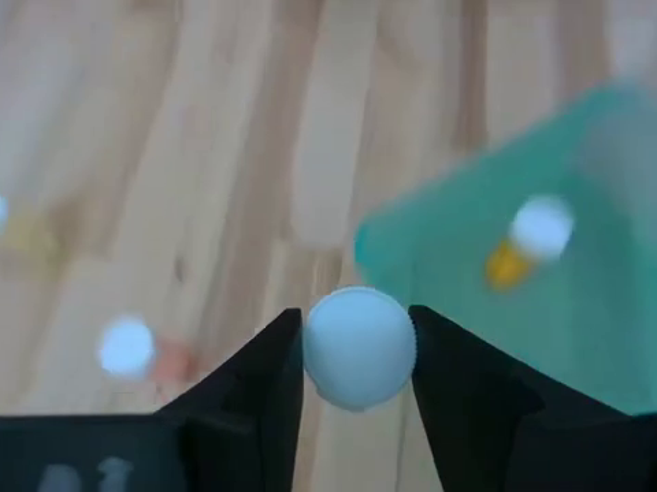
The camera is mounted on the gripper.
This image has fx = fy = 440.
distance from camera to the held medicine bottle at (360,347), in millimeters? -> Approximately 100 mm.
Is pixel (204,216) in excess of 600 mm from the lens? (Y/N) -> N.
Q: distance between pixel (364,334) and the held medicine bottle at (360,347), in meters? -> They're about 0.003 m apart.
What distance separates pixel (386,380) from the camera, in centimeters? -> About 10.0 cm from the camera.
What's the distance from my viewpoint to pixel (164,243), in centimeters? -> Looks like 28.8 cm.
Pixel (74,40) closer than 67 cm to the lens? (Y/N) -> Y.
